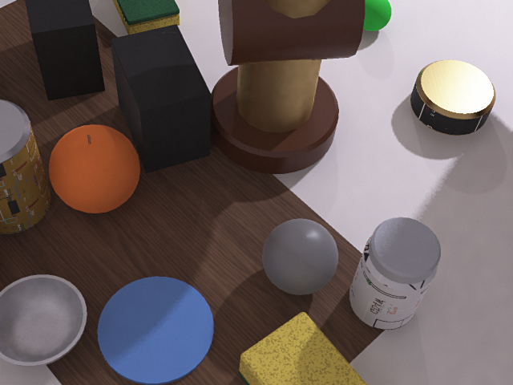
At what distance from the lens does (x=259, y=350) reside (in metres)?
0.579

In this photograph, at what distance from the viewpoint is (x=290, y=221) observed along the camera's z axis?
2.058ft

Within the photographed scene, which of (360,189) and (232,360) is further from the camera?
(360,189)

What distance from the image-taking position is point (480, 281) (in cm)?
67.2

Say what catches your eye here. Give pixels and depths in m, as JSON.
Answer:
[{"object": "can", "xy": [452, 97], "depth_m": 0.757}, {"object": "jar", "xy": [394, 273], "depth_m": 0.559}]

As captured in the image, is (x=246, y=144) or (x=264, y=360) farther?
(x=246, y=144)

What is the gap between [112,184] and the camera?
0.640m

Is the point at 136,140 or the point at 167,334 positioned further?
the point at 136,140

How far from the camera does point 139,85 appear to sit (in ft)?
2.164

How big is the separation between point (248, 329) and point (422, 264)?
0.163 metres

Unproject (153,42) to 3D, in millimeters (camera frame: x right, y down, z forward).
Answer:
(-98, -144, 693)

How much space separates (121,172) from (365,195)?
0.795 ft

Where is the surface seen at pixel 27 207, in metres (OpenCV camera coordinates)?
(-0.204, 0.013, 0.647)

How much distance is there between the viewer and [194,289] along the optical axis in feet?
2.114

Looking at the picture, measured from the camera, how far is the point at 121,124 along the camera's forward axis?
2.470 ft

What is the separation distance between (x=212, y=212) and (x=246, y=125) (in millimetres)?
94

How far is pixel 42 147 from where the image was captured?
2.392 ft

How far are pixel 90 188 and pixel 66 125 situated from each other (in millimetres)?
140
